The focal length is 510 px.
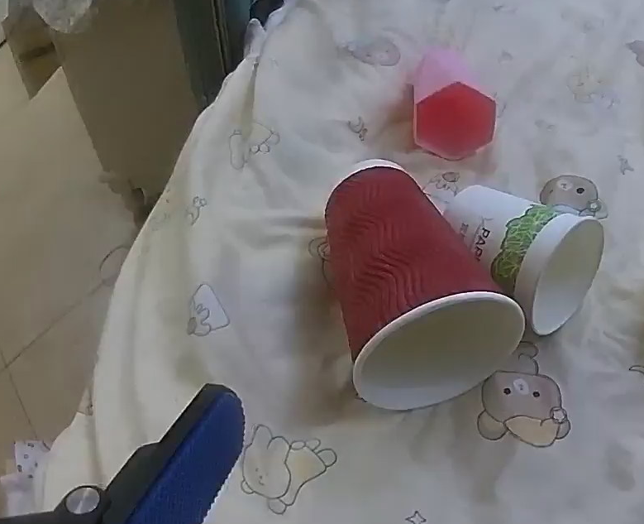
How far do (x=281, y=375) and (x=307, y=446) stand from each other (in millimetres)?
41

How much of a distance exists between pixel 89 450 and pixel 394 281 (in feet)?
0.637

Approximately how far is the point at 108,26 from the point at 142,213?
0.478 meters

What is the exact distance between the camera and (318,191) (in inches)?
13.47

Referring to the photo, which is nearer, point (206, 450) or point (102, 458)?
point (206, 450)

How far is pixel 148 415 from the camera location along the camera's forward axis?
0.807 ft

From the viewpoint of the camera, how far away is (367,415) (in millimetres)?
256

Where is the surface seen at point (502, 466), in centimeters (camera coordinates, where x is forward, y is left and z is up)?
(22.4, -8.3, -10.2)

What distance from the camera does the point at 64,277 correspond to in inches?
41.06

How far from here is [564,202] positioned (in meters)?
0.334

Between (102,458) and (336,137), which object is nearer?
(102,458)

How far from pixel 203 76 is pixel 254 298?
0.379 metres

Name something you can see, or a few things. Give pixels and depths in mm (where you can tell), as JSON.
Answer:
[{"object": "red ribbed paper cup", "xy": [408, 278], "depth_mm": 218}, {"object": "pink hexagonal cup", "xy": [451, 112], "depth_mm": 358}, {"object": "green band", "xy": [516, 246]}]

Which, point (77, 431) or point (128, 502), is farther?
point (77, 431)

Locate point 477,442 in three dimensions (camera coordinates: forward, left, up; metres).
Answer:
(0.235, -0.074, -0.091)

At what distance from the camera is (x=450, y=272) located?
0.218 metres

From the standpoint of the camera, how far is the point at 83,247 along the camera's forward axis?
1.089 metres

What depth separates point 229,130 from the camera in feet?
1.186
